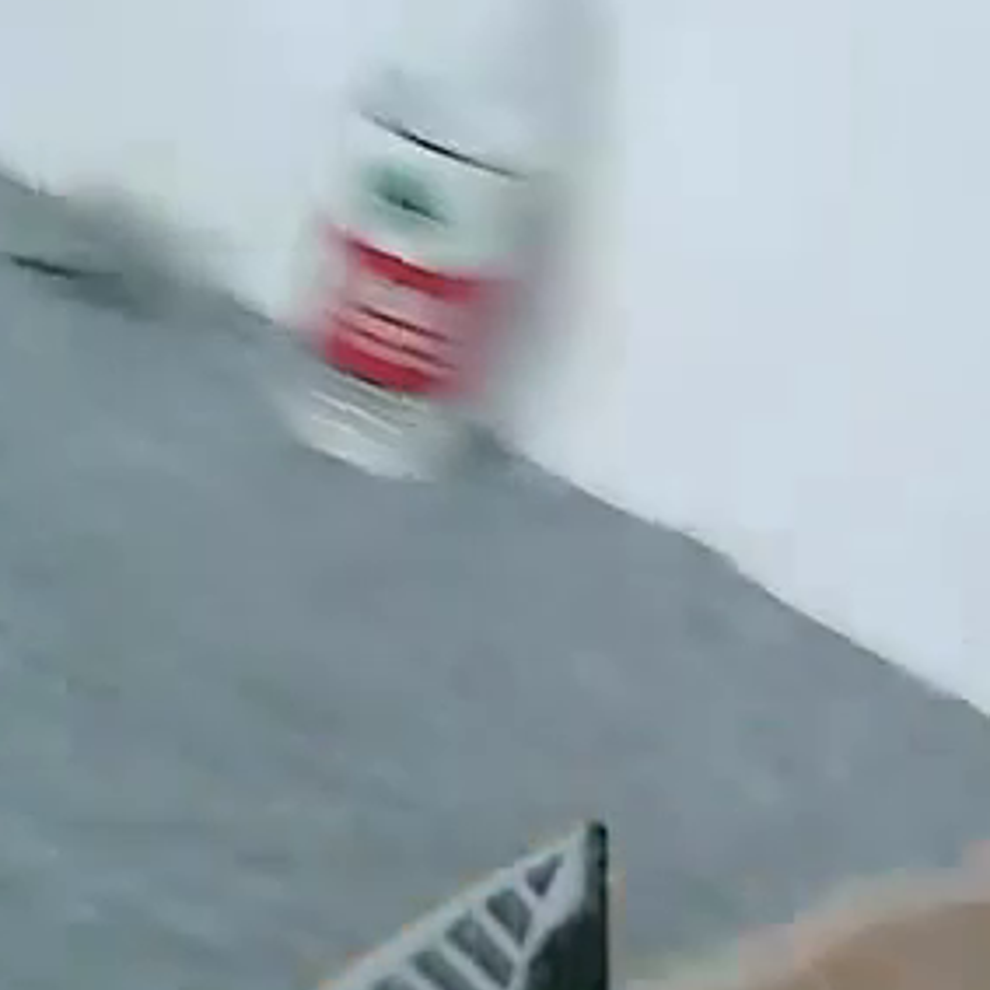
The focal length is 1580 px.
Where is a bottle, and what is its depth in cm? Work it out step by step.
Location: (453, 141)
Edges: (358, 107), (554, 160)
Size in pixels = √((554 - 358)² + (160 - 107)²) = 203 px
Real size ≈ 6.5 cm
Depth = focal length · real size / size in pixels = 1580 · 6.5 / 203 = 50.6 cm
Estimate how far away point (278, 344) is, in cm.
56.7
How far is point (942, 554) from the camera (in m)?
0.570
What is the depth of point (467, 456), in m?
0.571
